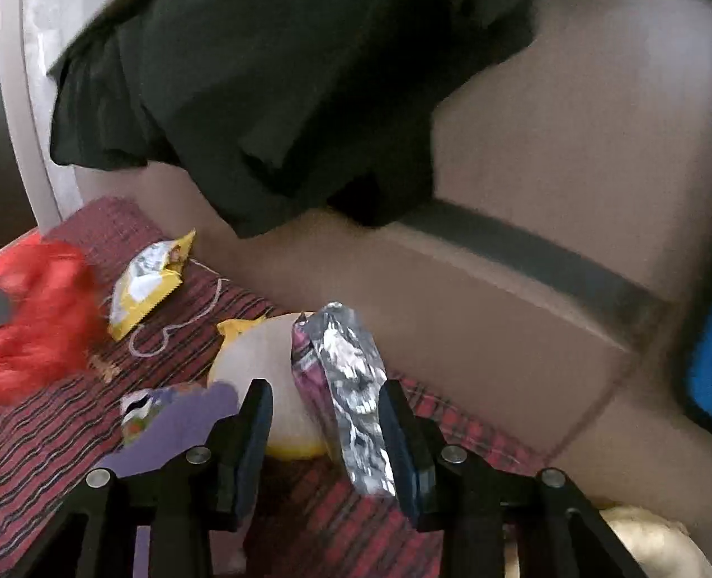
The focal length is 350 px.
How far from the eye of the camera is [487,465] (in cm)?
7.4

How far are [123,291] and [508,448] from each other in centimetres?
29.8

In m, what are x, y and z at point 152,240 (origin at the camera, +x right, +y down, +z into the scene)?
(-0.235, -0.059, 0.349)

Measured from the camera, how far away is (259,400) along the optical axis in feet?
0.331

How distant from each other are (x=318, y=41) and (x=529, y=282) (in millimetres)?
134

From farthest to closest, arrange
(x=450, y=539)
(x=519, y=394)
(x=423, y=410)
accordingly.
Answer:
(x=423, y=410)
(x=519, y=394)
(x=450, y=539)

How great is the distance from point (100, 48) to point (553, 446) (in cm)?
54.2

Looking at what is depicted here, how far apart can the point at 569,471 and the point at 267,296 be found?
26.7 centimetres

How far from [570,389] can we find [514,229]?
9.1 cm

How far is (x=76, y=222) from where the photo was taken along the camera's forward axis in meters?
0.348

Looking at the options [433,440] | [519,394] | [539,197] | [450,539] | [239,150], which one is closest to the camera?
[450,539]

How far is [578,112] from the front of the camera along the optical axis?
9.3 cm

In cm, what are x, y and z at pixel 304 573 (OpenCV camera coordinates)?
(-2.1, 13.9, 12.4)

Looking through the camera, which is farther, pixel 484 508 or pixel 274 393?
pixel 274 393

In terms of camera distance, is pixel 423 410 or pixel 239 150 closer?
pixel 239 150

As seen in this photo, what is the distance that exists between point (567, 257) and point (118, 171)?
49.8cm

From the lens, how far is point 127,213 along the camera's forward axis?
37.0 cm

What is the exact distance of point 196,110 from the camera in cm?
13.9

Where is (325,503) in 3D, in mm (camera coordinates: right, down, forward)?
(-14, 113, 155)

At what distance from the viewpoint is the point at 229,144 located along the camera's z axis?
0.479 ft

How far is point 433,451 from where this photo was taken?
81 millimetres

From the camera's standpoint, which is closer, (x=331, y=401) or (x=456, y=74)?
(x=456, y=74)

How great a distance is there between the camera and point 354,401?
0.146 meters
